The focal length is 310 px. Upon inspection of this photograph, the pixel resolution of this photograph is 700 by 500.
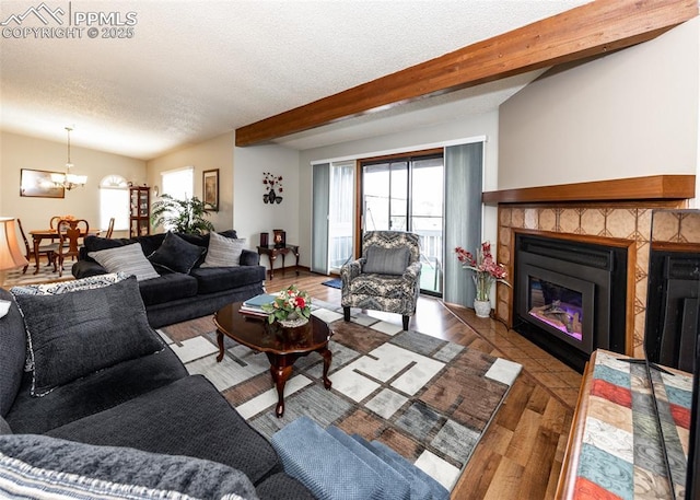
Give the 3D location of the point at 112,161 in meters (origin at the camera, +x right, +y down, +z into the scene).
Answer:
(-5.73, -2.13, 7.40)

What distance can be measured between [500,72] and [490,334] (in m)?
2.34

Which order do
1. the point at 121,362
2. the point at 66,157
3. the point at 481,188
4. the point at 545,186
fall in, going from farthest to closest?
the point at 66,157 → the point at 481,188 → the point at 545,186 → the point at 121,362

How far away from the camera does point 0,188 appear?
19.7 feet

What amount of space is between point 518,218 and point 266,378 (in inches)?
110

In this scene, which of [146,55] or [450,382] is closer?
[450,382]

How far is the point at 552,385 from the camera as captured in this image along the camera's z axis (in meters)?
2.18

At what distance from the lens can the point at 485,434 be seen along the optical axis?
170 cm

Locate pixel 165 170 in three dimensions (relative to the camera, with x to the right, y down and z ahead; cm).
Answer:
(-428, -186, 714)

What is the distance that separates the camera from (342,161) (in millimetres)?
5328

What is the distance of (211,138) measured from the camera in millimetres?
5574

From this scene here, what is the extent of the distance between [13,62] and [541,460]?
208 inches

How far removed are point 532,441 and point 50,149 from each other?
30.9 ft

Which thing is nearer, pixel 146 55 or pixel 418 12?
pixel 418 12

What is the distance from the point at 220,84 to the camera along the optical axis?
10.7 ft

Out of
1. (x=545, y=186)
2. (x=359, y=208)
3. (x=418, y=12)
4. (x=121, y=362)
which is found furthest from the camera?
(x=359, y=208)

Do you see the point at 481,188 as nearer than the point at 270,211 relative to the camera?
Yes

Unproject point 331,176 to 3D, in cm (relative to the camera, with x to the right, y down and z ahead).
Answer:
(-33, -132, 554)

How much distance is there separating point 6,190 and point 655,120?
31.6 ft

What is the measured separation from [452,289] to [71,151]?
27.6 feet

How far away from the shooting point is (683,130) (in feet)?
5.59

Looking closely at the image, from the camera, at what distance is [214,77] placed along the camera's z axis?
3080 millimetres

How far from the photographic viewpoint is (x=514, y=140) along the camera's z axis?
10.5ft
